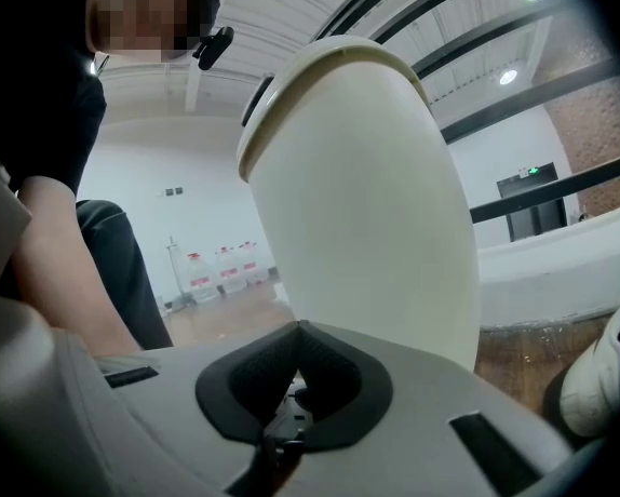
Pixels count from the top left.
Depth estimate for pixel (219, 230), please. (Unit: centimeters) Answer: 210 centimetres
Measure pixel (219, 230) to pixel (231, 277), straight line. (Unit: centimeters) Answer: 68 centimetres
Tell me how far into the scene pixel (245, 280) sits, measured from the camera. (Unit: centimeters) Answer: 208 centimetres
camera to pixel (197, 115) distance pls
(Unit: centimeters) Answer: 193 centimetres
